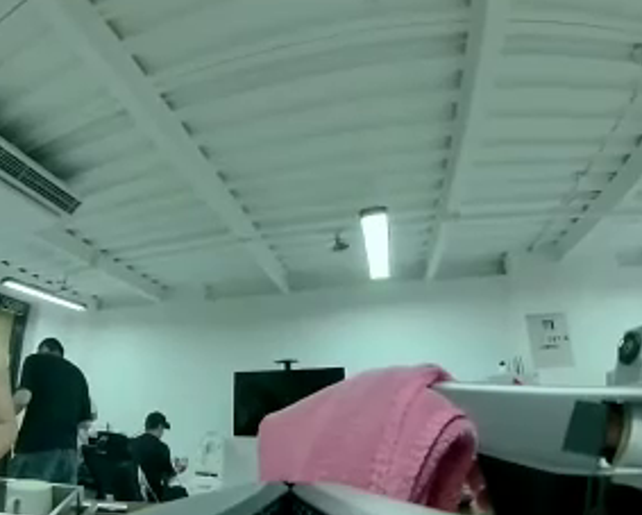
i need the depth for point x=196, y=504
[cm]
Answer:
Depth: 7.6cm.
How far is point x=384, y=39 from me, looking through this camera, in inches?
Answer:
I'd estimate 80.1in.
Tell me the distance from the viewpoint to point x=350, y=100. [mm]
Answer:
I'd say 2401mm.
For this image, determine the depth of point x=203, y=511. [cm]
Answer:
About 7.2cm from the camera.
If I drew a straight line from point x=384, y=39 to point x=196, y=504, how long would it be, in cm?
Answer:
roughly 247.6cm
